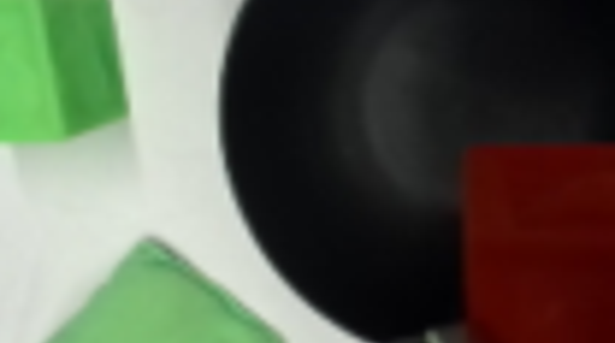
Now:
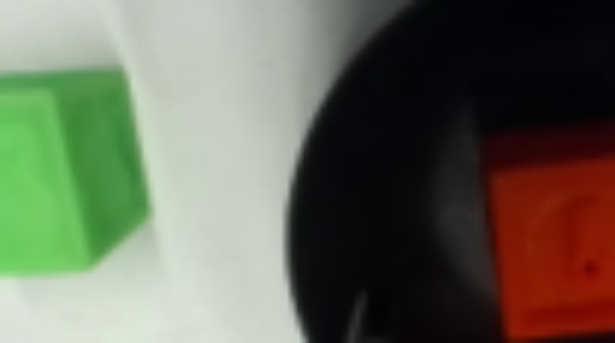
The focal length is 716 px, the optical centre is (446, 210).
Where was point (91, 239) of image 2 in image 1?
[67, 115]
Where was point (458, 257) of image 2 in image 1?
[389, 156]
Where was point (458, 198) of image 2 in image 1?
[388, 103]
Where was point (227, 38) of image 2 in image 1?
out of view
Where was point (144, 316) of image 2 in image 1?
[122, 205]
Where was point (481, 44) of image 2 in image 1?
out of view
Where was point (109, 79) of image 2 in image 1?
out of view
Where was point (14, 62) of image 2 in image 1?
out of view
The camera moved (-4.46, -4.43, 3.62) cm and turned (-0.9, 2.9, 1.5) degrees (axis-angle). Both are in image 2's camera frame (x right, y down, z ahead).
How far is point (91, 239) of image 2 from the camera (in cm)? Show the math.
In image 1: (67, 115)
Lens distortion: small
Corrected for the turn = (67, 115) rotated by (0.9, -2.9, -1.5) degrees = (16, 111)
Disparity in y = 111 - 239 = -128 px
Pixels from centre = 111 - 210 = -99 px
Depth = (focal length * move down - pixels from centre * move ahead) / disparity = (716 * (-4.43) - (-99) * 3.62) / (-128) = (-3171.88 - (-358.38)) / (-128) = -2813.5 / (-128) = 22.0 cm
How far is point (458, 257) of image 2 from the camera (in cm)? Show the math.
In image 1: (389, 156)
Lens distortion: small
Corrected for the turn = (389, 156) rotated by (0.9, -2.9, -1.5) degrees = (351, 146)
Disparity in y = 146 - 257 = -111 px
Pixels from centre = 146 - 210 = -64 px
Depth = (focal length * move down - pixels from centre * move ahead) / disparity = (716 * (-4.43) - (-64) * 3.62) / (-111) = (-3171.88 - (-231.68)) / (-111) = -2940.2 / (-111) = 26.5 cm
